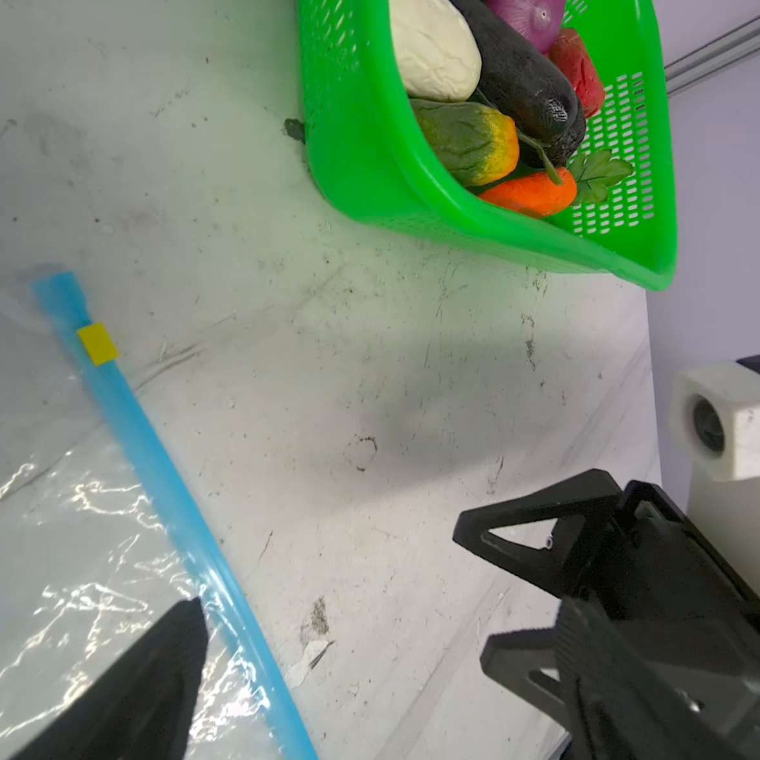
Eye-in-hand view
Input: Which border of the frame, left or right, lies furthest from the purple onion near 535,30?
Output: left
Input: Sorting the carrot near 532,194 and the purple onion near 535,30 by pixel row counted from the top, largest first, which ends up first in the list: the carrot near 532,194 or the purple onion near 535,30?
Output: the carrot
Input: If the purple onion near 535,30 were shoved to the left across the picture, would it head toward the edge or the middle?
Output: the middle
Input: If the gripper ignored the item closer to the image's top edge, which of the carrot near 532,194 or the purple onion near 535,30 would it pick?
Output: the carrot
